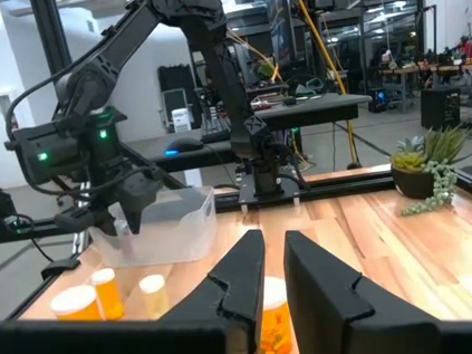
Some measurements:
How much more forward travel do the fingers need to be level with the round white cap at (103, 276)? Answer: 27.8 cm
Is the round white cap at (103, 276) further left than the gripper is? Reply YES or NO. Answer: YES
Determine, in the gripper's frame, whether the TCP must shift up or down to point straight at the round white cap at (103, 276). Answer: down
